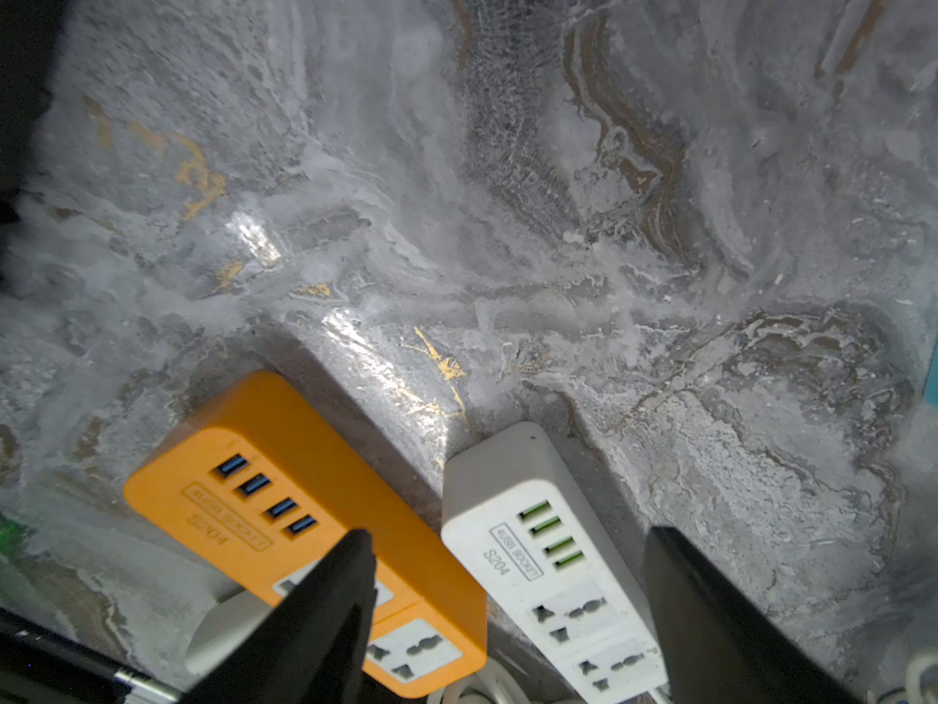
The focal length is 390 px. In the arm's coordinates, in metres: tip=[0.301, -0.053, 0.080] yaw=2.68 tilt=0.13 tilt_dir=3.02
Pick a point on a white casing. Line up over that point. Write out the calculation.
White casing: at (578, 605)
Where the gripper would land: (491, 387)
Error right in the image ≈ 0.033 m
Error up in the image ≈ -0.090 m
Image right, in the arm's axes = (cos(yaw), sin(yaw)) = (cos(2.68), sin(2.68)) = (-0.895, 0.445)
Image up, in the arm's axes = (-sin(yaw), cos(yaw)) = (-0.445, -0.895)
Move = error right × image right + error up × image up = 0.033 × (-0.895, 0.445) + (-0.090) × (-0.445, -0.895) = (0.011, 0.095) m
Goal = tip + move = (0.301, -0.053) + (0.011, 0.095) = (0.312, 0.042) m
Distance to move = √(0.011² + 0.095²) = 0.096 m
Already lined up (within 0.02 m)? 0.096 ≥ 0.02, so no
